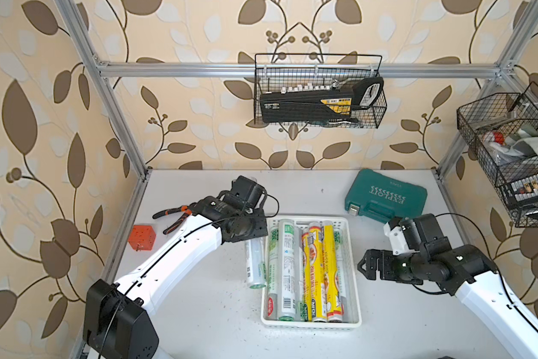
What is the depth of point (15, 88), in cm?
67.4
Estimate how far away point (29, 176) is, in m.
0.710
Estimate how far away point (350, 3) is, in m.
0.812
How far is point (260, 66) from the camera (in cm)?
91.0
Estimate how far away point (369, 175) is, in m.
1.170
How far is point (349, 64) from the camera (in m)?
0.928
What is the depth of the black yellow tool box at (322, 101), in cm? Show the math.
Edges: (320, 83), (323, 119)
Actual span ≈ 9.5 cm
Span in pixels = sqrt((323 - 320)^2 + (119 - 83)^2) = 36 px
Focal length ≈ 320 px
Distance from the camera = focal length * actual span / span in pixels = 320 * 9.5 / 36 = 84.4 cm
